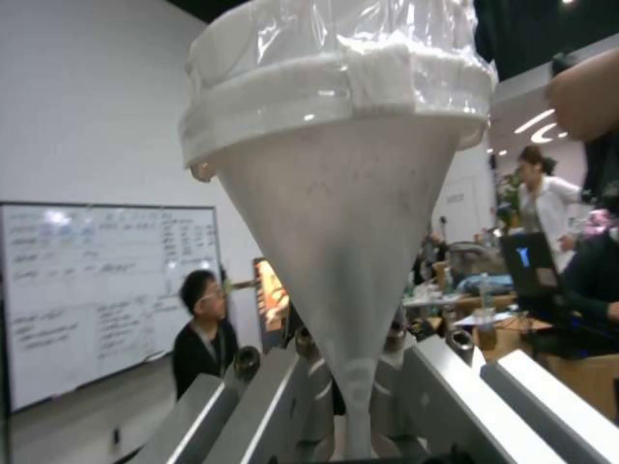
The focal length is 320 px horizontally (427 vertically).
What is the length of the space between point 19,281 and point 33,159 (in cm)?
59.2

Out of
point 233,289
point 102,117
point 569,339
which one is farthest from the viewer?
point 233,289

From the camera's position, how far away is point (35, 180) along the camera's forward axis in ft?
6.370

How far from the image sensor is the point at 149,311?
2.329 metres

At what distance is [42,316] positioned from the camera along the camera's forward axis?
6.000ft

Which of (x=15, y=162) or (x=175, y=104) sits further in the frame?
(x=175, y=104)

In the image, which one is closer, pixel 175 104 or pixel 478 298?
pixel 478 298

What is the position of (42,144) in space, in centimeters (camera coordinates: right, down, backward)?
(-171.3, -44.8, -199.0)

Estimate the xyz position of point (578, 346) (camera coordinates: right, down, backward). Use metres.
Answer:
(1.040, 0.317, -1.191)

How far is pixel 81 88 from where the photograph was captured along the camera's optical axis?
86.80 inches

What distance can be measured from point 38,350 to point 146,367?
78.0 centimetres

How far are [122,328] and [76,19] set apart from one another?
1699mm

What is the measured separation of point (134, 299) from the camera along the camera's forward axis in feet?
7.389

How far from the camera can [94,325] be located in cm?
202.9

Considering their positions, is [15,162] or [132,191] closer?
[15,162]

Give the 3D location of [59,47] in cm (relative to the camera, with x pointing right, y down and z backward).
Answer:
(-171.4, -98.0, -212.9)

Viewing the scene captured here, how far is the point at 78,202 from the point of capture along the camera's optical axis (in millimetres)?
2099

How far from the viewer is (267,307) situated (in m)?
1.311

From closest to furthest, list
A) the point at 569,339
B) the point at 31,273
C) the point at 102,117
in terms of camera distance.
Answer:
1. the point at 569,339
2. the point at 31,273
3. the point at 102,117

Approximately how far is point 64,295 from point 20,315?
214 millimetres

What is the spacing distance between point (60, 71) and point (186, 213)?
1.114 m

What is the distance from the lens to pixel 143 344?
7.427ft

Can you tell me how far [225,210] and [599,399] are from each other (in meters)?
2.743
